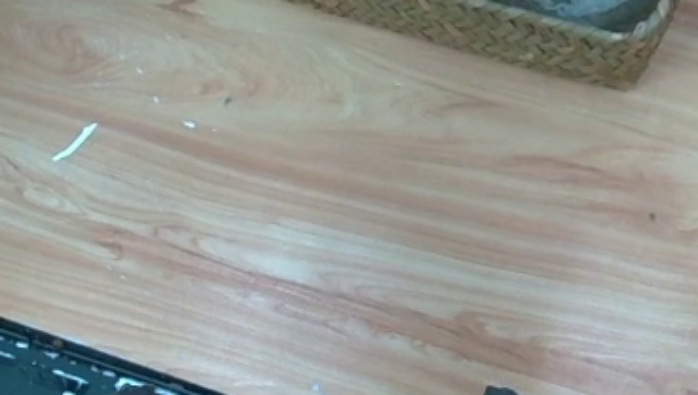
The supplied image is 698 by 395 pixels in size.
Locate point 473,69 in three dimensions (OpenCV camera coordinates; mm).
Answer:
(65, -66, 437)

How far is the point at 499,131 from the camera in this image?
0.43m

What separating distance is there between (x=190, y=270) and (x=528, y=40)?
21.5 centimetres

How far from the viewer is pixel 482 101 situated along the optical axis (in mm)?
433

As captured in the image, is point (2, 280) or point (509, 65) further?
point (2, 280)

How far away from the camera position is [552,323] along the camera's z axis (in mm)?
404

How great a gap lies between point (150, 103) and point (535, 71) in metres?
0.21

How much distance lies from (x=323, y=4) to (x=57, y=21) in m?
0.17

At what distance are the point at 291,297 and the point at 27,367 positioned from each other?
6.46 inches

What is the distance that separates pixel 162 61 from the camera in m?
0.48

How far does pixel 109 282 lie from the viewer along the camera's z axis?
461 millimetres

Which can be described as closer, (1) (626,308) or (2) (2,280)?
(1) (626,308)

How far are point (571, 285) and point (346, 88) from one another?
0.16m

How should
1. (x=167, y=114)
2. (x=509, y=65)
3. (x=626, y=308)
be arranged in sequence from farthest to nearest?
(x=167, y=114) → (x=509, y=65) → (x=626, y=308)

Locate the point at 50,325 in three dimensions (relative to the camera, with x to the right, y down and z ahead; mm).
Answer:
(-173, 74, 464)

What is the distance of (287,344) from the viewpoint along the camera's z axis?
43.2 cm

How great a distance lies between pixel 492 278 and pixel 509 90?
98 mm

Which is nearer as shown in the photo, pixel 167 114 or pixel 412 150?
pixel 412 150

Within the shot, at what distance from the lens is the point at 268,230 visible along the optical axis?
0.45m

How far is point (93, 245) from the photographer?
46.7 centimetres

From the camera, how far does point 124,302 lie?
1.500 ft

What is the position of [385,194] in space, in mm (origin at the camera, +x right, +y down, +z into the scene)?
(20, -1, 435)

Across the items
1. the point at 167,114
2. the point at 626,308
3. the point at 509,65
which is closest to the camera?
the point at 626,308
